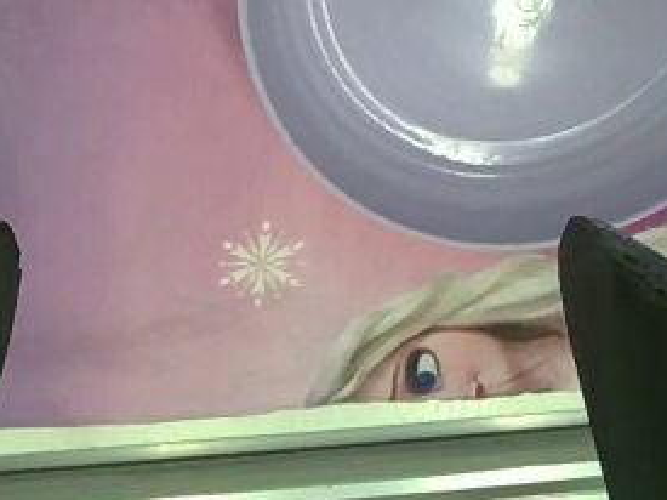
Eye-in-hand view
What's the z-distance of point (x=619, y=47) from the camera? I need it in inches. 13.3
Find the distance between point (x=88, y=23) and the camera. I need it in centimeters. 30.2
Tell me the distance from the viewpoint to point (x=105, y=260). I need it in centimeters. 35.3
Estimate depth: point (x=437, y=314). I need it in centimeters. 39.0
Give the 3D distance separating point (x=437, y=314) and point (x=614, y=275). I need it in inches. 10.4
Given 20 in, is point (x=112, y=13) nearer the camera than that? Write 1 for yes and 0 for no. 1
